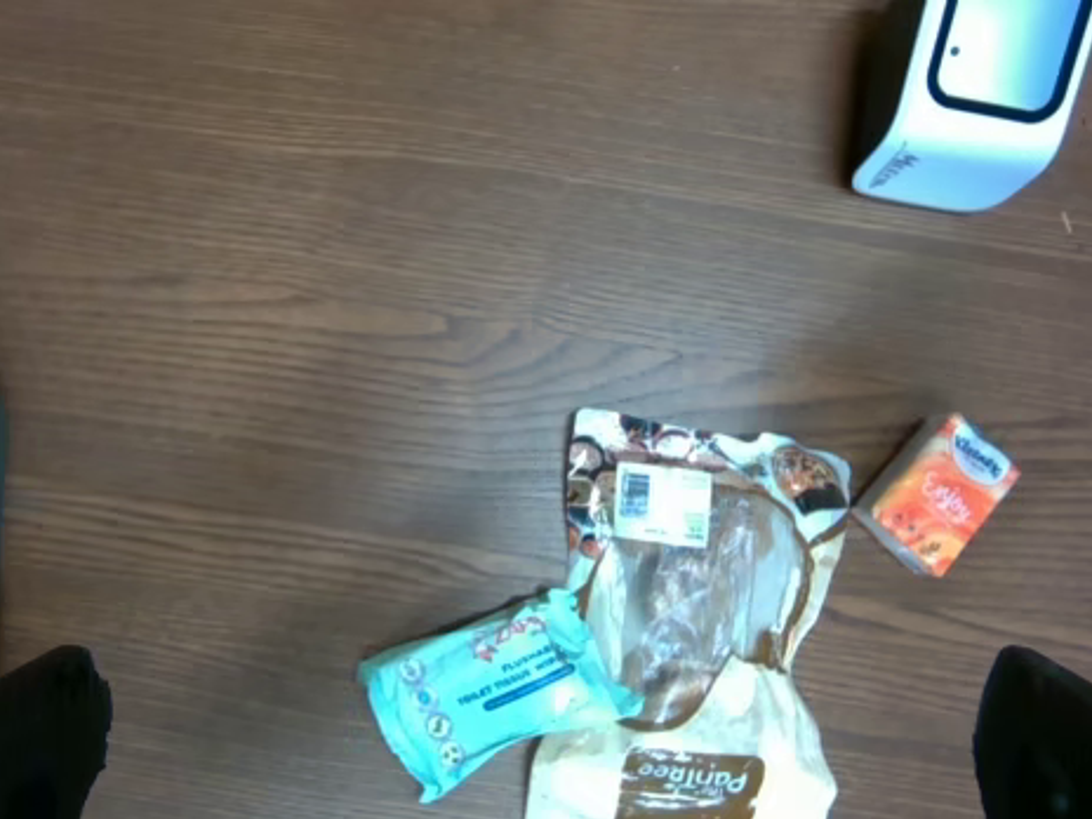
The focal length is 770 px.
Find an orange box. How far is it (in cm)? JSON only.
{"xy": [926, 507], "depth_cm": 40.2}
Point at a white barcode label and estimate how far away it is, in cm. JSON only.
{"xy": [664, 495], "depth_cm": 40.3}
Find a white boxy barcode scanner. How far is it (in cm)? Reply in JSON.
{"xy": [973, 71], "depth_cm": 38.1}
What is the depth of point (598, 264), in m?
0.432
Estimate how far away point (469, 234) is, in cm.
42.9
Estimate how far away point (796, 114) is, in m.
0.450
